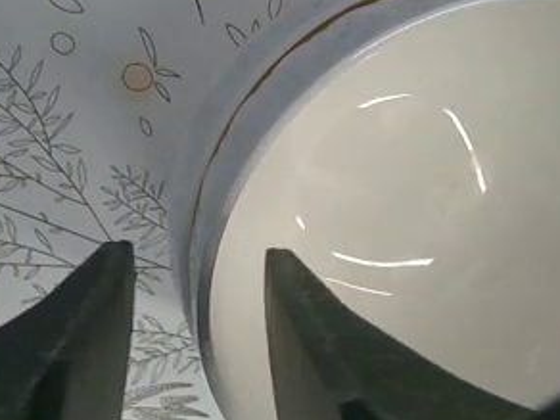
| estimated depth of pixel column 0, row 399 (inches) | 2.9 |
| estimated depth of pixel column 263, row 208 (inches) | 7.5 |
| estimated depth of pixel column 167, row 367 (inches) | 9.5 |
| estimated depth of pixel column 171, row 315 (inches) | 9.3 |
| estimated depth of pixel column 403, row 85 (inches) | 7.3 |
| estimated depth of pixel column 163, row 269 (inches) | 9.0 |
